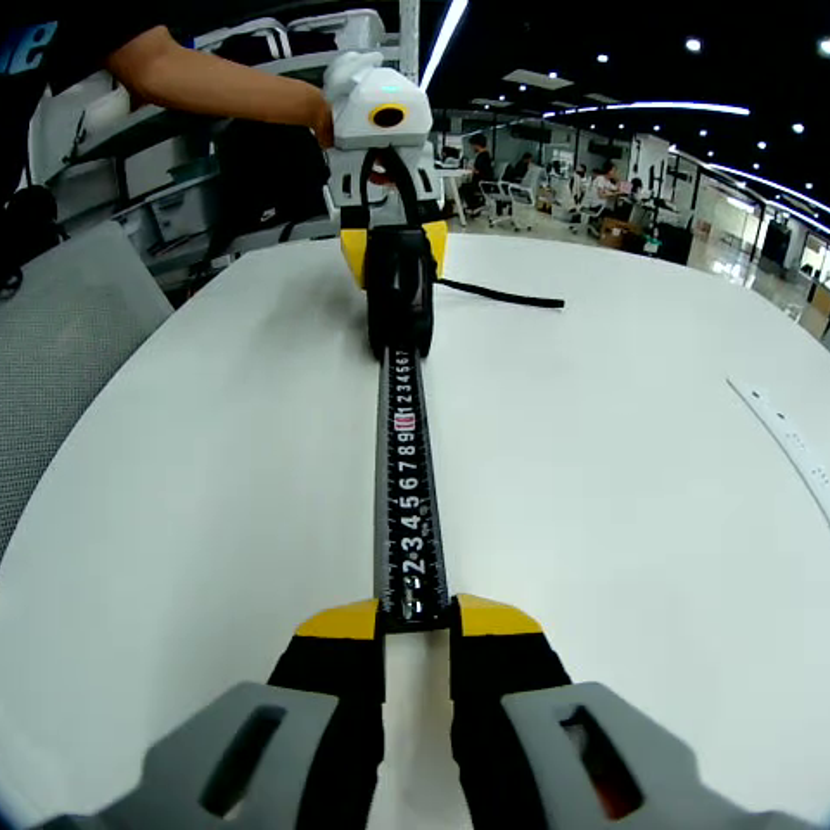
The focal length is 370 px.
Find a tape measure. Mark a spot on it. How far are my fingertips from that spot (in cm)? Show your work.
Where the fingertips would meet: at (434, 595), depth ≈ 12.5 cm
Tape measure: at (410, 578), depth ≈ 12.4 cm
Ahead = object depth − fingertip depth = 12.4 − 12.5 = -0.1 cm
Right of the fingertips ≈ -0.9 cm
Down from the fingertips ≈ -0.8 cm
Distance = √(ahead² + right² + down²) = √((-0.1)² + (-0.9)² + (-0.8)²) = 1.2 cm
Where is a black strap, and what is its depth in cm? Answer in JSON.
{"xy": [460, 286], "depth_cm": 34.2}
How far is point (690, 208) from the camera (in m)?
3.567
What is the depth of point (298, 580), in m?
0.135
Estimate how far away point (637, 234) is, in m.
3.418
